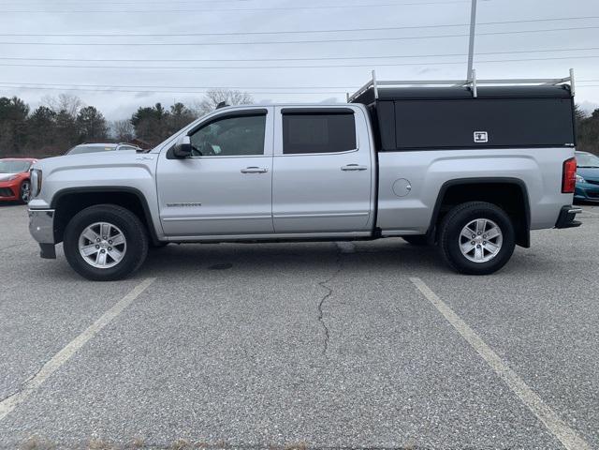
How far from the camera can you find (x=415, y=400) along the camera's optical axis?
3064 millimetres

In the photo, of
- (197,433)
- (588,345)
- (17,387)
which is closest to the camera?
(197,433)

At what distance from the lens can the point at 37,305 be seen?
5047mm

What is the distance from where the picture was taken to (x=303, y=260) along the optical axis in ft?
22.9

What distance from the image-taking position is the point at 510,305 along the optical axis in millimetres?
4926

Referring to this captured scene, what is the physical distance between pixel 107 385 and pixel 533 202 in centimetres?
493

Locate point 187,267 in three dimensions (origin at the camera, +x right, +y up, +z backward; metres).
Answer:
(-1.45, -0.55, -6.57)

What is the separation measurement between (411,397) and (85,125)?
6076cm

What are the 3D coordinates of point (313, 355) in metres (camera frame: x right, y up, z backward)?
(0.10, -0.96, -3.73)

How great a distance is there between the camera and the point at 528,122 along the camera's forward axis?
593 cm

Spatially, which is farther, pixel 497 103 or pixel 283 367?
pixel 497 103

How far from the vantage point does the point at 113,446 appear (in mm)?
2629

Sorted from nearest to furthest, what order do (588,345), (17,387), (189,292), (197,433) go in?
1. (197,433)
2. (17,387)
3. (588,345)
4. (189,292)

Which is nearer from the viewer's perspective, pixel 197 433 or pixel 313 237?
pixel 197 433

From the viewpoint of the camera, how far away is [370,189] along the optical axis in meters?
5.85

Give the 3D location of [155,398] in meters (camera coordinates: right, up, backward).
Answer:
(-0.89, -1.07, -3.12)

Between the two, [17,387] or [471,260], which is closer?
[17,387]

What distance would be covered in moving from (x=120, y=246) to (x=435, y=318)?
365 cm

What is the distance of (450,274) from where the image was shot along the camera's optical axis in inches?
243

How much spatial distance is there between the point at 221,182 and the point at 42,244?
220cm

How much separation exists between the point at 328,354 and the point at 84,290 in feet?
10.4

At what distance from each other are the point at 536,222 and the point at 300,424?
4386 millimetres

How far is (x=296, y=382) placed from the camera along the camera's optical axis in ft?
10.9
